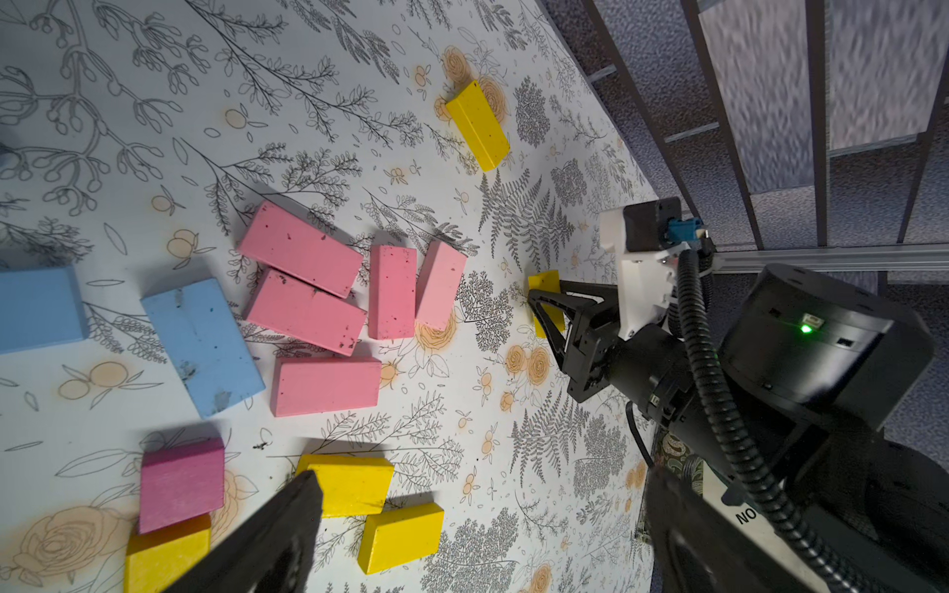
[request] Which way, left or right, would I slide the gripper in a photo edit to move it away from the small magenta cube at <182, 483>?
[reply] right
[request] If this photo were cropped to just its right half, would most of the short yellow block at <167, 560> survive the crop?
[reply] no
